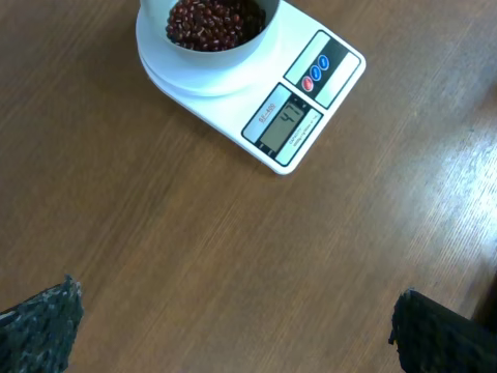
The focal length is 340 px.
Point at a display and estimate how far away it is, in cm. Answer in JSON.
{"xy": [291, 114], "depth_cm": 33.1}
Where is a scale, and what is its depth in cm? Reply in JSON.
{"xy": [268, 99], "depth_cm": 33.0}
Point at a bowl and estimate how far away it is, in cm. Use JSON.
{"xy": [211, 58], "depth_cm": 28.0}
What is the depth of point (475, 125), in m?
0.35
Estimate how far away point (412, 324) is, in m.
0.09
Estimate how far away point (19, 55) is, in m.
0.37
